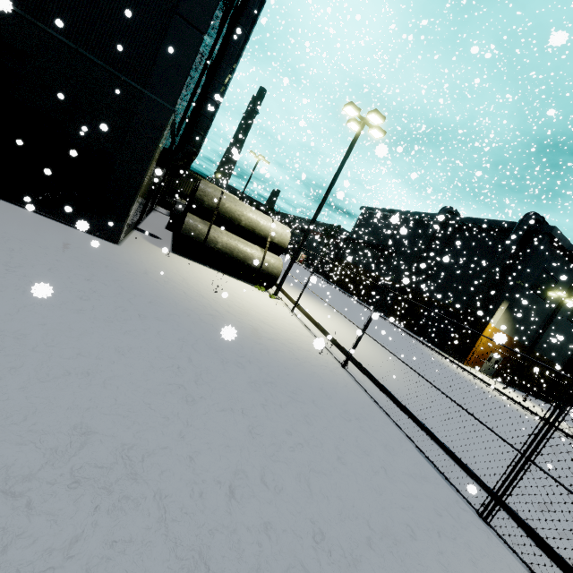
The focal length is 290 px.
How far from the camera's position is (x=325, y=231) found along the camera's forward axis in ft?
210

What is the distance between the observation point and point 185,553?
253 cm

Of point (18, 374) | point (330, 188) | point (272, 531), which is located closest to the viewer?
point (272, 531)

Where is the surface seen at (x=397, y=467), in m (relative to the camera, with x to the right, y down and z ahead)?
(2.14, 3.49, 5.51)

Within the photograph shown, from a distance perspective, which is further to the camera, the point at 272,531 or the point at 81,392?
the point at 81,392

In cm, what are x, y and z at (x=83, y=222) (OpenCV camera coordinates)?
(-158, -50, 223)

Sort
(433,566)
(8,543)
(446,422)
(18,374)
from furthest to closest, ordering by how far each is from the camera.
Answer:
1. (446,422)
2. (433,566)
3. (18,374)
4. (8,543)

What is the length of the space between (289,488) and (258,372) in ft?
9.28

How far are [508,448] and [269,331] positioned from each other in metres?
8.96

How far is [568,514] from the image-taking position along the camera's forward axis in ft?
22.9

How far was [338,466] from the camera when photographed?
4.68m

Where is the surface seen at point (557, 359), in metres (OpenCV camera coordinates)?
(34.98, 9.42, 37.00)

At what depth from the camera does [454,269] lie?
115ft

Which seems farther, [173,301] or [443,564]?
[173,301]

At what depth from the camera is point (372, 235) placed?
50.6 m

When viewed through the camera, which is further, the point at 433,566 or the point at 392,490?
the point at 392,490

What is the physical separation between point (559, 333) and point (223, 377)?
45758mm

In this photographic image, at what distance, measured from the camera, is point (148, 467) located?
10.1ft

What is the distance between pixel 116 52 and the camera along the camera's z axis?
29.1 ft

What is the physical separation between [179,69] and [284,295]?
1188 cm

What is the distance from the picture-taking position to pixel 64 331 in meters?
4.49

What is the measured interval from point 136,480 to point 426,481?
5.32m

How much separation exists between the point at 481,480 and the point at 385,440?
2.41 metres
